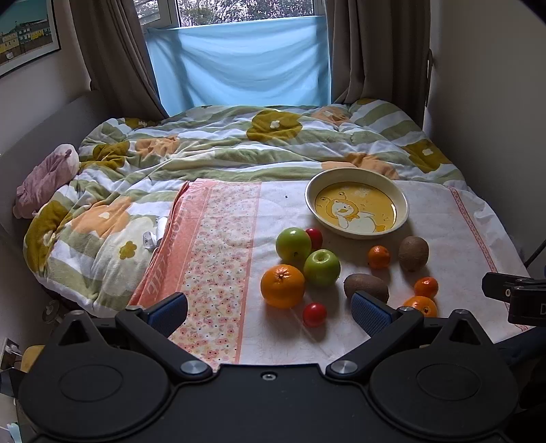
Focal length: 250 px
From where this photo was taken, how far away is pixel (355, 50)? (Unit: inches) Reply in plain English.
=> Pixel (355, 50) is at a depth of 40.2 in.
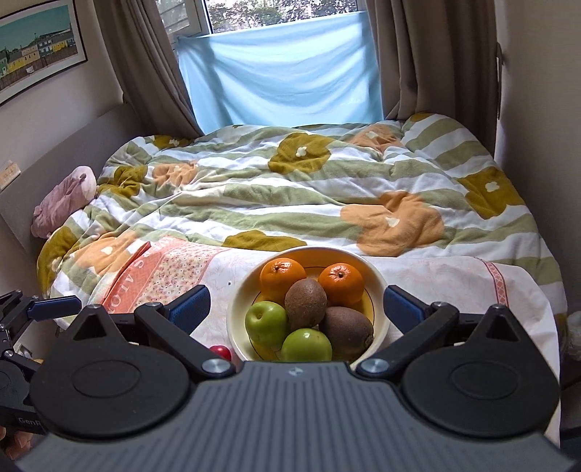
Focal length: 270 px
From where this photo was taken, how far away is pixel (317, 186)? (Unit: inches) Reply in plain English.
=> Pixel (317, 186) is at a depth of 34.7 in.
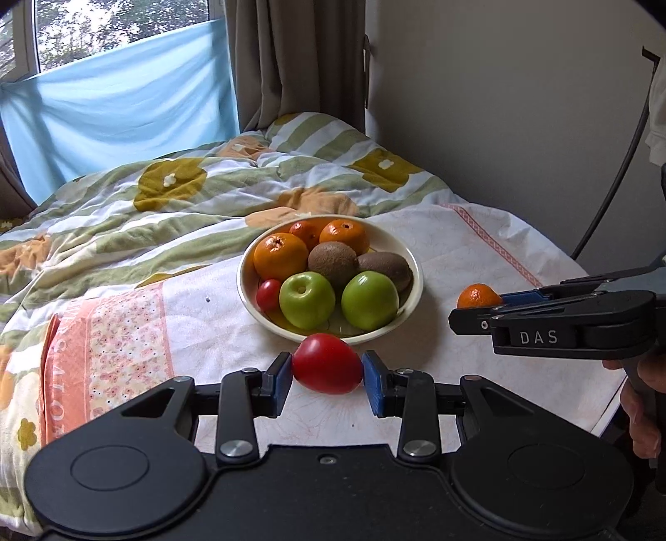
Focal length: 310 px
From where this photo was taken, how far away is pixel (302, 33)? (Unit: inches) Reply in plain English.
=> Pixel (302, 33) is at a depth of 37.3 in.
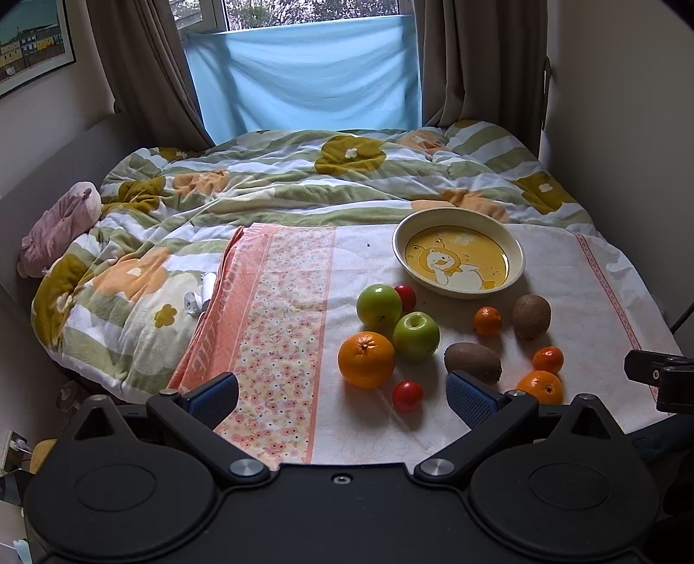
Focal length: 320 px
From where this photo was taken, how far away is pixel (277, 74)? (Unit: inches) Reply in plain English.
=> Pixel (277, 74) is at a depth of 52.6 in.
